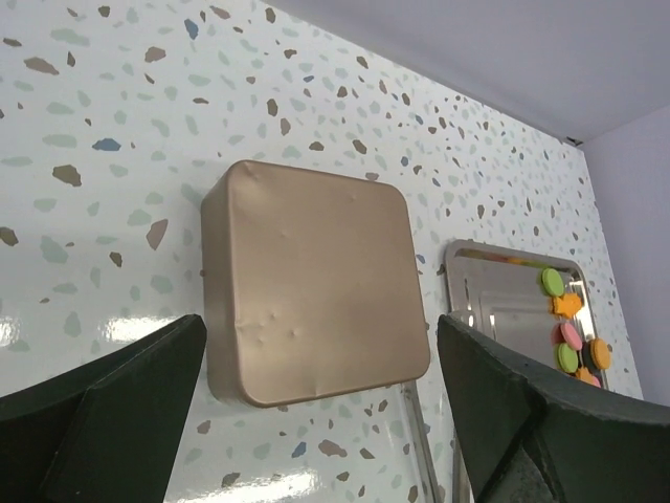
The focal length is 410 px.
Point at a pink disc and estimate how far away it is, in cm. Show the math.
Location: (571, 335)
Edge pixels: (564, 323), (578, 350)
Size in pixels = sqrt((578 - 564)^2 + (350 - 323)^2) = 30 px
Real size ≈ 4.5 cm
Distance from the camera = focal length * real size / size in pixels = 410 * 4.5 / 30 = 61.5 cm
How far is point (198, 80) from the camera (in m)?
0.379
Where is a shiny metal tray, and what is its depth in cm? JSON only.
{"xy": [498, 298], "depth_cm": 55.7}
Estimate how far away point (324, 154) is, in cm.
44.4
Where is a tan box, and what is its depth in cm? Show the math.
Location: (315, 309)
Edge pixels: (309, 171), (320, 397)
Size in pixels = sqrt((320 - 309)^2 + (397 - 171)^2) = 226 px
Real size ≈ 18.0 cm
Distance from the camera = focal length * real size / size in pixels = 410 * 18.0 / 226 = 32.7 cm
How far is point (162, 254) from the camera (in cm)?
32.3
